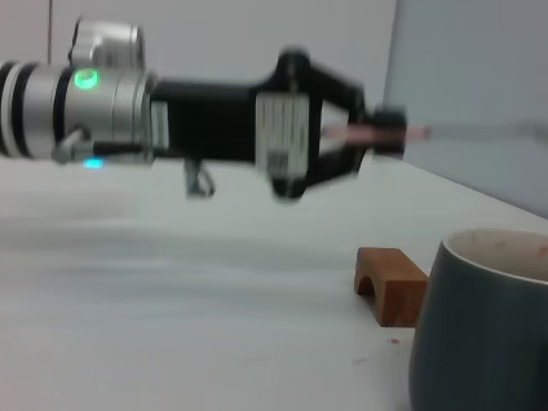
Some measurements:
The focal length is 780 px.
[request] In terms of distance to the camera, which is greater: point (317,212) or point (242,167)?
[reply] point (242,167)
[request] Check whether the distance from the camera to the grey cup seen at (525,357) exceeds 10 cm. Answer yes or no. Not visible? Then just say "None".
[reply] yes
